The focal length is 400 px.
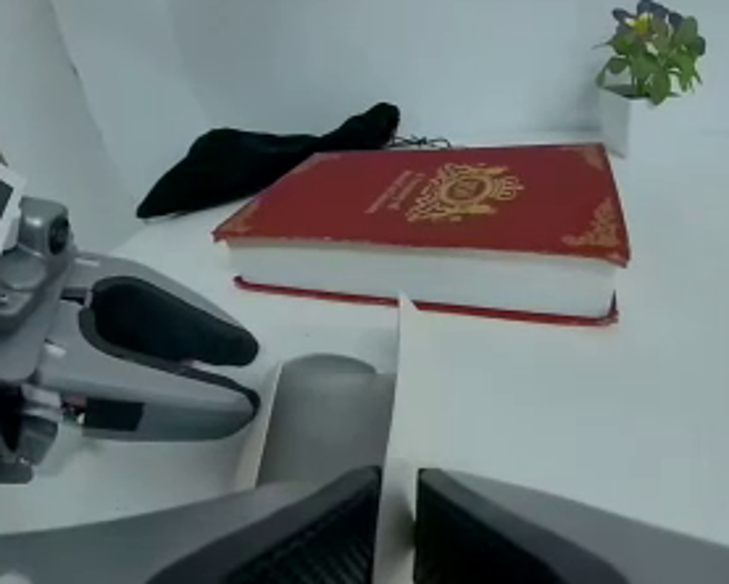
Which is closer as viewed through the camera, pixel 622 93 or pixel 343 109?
pixel 622 93

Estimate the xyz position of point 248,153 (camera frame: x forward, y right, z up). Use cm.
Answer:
(47.0, -14.5, 16.9)

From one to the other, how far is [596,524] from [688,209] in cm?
30.7

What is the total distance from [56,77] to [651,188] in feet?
2.26

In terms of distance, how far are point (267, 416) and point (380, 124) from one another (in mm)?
406

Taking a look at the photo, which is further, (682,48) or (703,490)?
(682,48)

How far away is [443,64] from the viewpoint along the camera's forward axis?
447 millimetres

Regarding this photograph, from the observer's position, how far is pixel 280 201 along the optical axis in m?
0.31

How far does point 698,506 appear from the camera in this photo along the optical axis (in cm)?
11.2

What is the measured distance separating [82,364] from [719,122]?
24.74 inches

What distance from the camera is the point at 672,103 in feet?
0.96

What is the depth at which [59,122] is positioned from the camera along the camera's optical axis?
1.396 feet

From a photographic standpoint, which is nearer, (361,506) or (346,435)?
(361,506)

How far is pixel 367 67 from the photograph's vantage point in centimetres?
48.2

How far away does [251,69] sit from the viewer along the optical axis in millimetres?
534

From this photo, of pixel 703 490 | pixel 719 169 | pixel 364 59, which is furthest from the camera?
pixel 364 59

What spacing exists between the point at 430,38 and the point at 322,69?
0.15 meters

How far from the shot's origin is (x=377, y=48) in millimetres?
461

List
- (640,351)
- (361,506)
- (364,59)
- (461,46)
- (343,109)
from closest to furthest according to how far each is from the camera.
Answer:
(361,506) < (640,351) < (461,46) < (364,59) < (343,109)

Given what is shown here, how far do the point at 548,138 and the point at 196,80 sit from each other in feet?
1.76

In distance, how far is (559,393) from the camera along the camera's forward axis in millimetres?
175

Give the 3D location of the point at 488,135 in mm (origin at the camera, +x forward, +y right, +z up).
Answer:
(478, 158, 205)

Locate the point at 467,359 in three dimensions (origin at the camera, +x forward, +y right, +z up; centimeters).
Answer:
(20.7, 5.5, -3.6)
